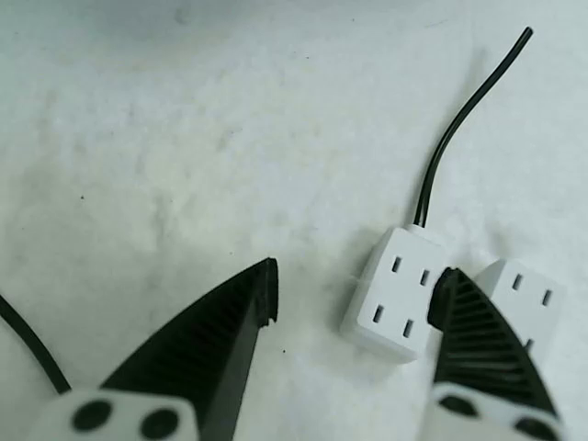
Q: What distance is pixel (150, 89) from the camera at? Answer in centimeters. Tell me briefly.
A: Pixel (150, 89) has a depth from the camera of 22.3 centimeters.
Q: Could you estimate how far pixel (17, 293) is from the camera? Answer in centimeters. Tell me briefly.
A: The z-distance from the camera to pixel (17, 293) is 18.1 centimeters.
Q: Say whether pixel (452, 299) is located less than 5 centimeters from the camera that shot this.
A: Nope.
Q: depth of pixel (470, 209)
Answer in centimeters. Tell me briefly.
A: From where the picture was taken, pixel (470, 209) is about 19.2 centimeters away.
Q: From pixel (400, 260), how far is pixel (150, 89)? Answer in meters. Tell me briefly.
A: A string stretched from pixel (400, 260) to pixel (150, 89) would measure 0.156 meters.
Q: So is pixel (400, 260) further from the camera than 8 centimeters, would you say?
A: Yep.
